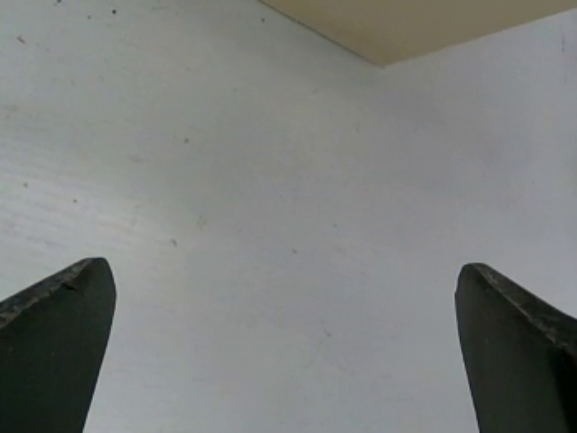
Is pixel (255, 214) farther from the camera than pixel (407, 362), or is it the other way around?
Pixel (407, 362), I'd say.
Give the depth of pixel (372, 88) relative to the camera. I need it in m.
About 0.447 m.
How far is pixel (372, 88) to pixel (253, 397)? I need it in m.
It comes to 0.221 m.
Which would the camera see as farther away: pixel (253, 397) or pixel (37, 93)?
Pixel (253, 397) is farther.
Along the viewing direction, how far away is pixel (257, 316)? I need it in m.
Around 0.372 m.
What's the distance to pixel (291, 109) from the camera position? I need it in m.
Roughly 0.400 m from the viewpoint.
